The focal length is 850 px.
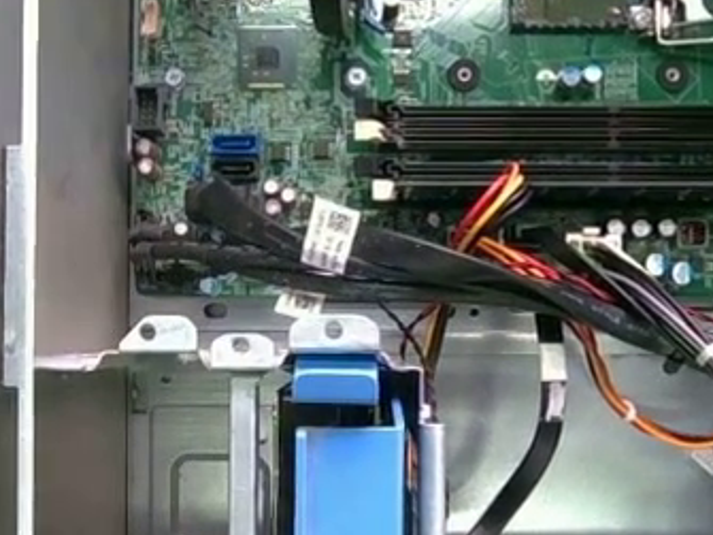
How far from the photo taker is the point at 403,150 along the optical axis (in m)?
0.301

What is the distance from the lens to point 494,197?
9.50 inches

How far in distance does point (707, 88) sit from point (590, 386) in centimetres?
11.5

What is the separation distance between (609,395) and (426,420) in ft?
0.446

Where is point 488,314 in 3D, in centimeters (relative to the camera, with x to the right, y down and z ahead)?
(4.9, 1.8, 31.4)

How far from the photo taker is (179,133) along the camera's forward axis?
307 millimetres

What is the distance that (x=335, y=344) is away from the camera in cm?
16.1

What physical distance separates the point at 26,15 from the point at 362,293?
4.71 inches

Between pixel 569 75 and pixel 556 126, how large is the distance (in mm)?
19

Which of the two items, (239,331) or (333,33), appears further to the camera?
(239,331)

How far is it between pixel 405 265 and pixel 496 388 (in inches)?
4.04

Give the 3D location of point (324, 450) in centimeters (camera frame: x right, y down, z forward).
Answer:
(-0.6, 3.5, 16.0)

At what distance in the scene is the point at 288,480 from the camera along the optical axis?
16.2 centimetres

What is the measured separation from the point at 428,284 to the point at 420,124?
8.4 centimetres

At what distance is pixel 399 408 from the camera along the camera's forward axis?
0.564 feet

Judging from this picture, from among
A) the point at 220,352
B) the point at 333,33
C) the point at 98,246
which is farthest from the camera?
the point at 333,33

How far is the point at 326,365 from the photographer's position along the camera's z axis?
161mm

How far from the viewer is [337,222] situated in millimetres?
228

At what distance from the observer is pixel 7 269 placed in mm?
153

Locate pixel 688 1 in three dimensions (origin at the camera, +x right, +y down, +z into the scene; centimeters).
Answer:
(11.6, -9.3, 30.5)

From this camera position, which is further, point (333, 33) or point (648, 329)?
point (333, 33)

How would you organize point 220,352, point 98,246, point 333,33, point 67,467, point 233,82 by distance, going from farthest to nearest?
point 233,82 > point 333,33 > point 98,246 > point 67,467 > point 220,352

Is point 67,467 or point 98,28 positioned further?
point 98,28
